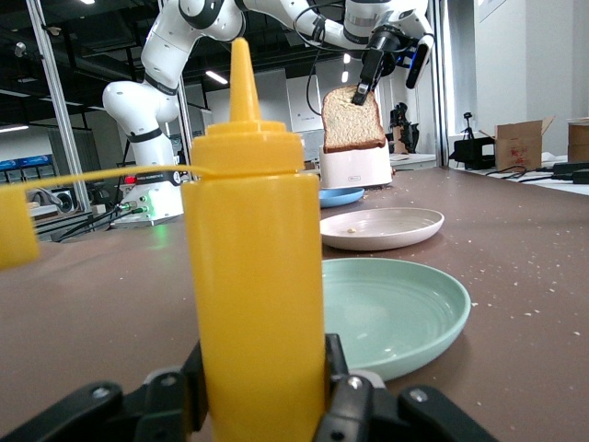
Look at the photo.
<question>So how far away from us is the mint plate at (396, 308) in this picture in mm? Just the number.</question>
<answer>295</answer>
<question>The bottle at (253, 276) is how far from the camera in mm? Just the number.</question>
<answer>101</answer>
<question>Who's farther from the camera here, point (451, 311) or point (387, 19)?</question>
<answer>point (387, 19)</answer>
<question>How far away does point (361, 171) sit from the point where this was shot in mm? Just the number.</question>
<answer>1126</answer>
